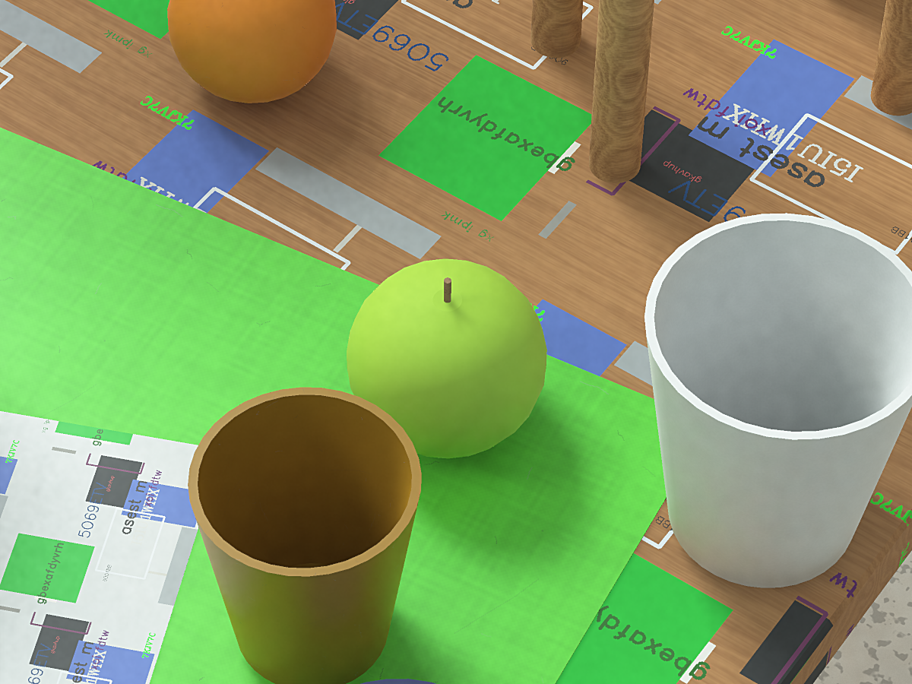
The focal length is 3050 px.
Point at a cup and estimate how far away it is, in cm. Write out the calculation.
Position in the image: (307, 514)
Endpoints: (201, 535), (410, 535)
Size in pixels = 410 - 201 = 209 px
True size ~ 6.4 cm
Distance = focal length * true size / size in pixels = 3050 * 6.4 / 209 = 93.4 cm
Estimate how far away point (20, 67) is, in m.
1.163
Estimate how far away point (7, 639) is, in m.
1.001
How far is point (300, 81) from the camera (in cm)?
113.1
